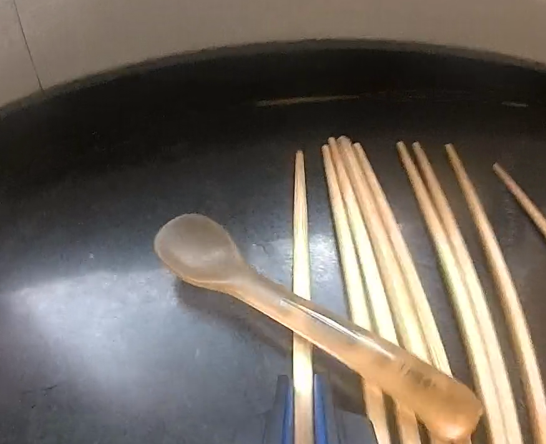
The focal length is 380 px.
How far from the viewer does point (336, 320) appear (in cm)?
12.9

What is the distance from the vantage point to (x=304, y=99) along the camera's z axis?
0.858 feet

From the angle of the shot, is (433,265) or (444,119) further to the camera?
(444,119)

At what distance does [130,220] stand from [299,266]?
90 millimetres

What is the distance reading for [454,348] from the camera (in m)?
0.14

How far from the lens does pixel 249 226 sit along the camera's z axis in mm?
180

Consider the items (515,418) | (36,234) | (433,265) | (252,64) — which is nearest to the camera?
(515,418)

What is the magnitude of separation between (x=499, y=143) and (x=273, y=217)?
17.4 cm

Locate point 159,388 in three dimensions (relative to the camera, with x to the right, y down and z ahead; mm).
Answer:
(-43, 59, 128)

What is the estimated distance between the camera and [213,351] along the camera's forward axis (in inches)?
5.42

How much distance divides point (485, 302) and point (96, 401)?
0.537 feet

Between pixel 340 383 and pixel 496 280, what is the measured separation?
0.297 feet

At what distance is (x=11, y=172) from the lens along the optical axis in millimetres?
229

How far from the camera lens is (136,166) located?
0.22 meters

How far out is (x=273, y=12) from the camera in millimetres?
229

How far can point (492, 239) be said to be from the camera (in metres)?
0.17

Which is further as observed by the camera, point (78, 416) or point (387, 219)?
point (387, 219)

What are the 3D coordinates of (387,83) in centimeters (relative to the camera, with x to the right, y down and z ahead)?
(8.1, -10.5, 26.3)

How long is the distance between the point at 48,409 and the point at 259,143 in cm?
17.7

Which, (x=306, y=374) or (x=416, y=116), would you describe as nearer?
(x=306, y=374)

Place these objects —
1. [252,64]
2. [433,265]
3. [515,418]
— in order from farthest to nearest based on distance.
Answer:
[252,64]
[433,265]
[515,418]

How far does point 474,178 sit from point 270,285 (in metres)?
0.14

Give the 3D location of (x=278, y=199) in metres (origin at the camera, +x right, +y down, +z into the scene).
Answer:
(0.003, -0.011, 0.192)
